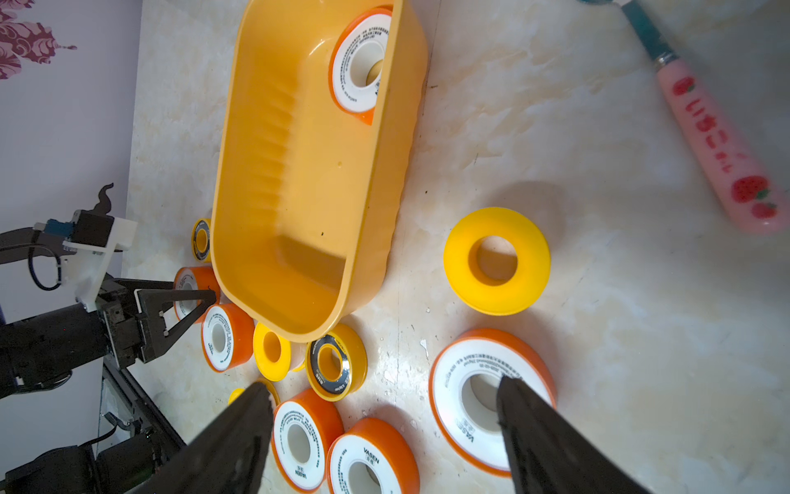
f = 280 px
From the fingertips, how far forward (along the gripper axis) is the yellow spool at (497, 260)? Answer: Roughly 0.095 metres ahead of the tips.
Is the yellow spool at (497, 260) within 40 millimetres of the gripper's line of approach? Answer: nope
